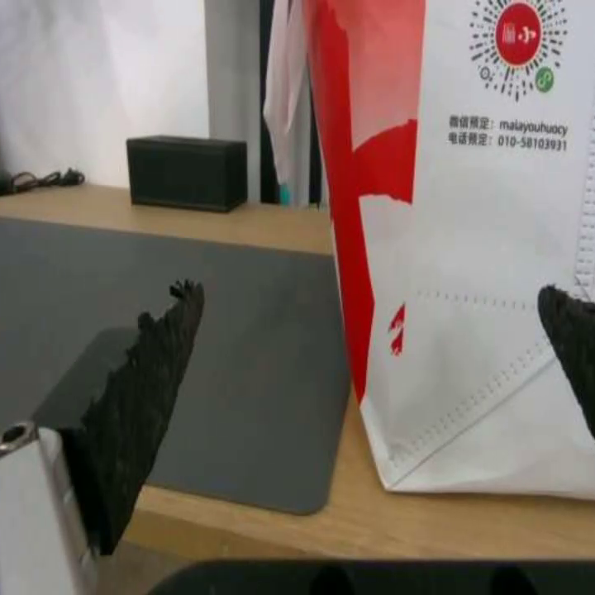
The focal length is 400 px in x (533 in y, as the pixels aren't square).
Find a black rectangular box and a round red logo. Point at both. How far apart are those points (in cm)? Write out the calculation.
Black rectangular box: at (183, 172), depth ≈ 77.1 cm
Round red logo: at (519, 30), depth ≈ 19.0 cm
Difference across the image ≈ 39.2 cm
Depth difference = 77.1 - 19.0 = 58.1 cm
Distance = √(difference across the image² + depth difference²) = √(39.2² + 58.1²) = 70.1 cm
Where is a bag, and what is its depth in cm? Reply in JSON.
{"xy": [519, 145], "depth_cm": 19.7}
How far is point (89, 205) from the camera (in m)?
0.78
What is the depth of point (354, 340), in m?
0.27
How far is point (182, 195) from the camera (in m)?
0.78
